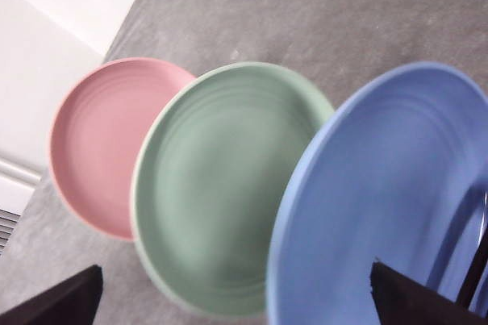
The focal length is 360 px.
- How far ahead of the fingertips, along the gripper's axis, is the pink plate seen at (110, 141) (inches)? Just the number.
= 11.6
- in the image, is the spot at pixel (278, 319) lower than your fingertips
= Yes.
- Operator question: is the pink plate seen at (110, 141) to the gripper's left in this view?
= Yes.
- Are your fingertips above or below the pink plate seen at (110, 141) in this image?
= Below.
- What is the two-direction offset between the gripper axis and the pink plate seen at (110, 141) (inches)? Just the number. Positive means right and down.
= [-5.5, 1.0]
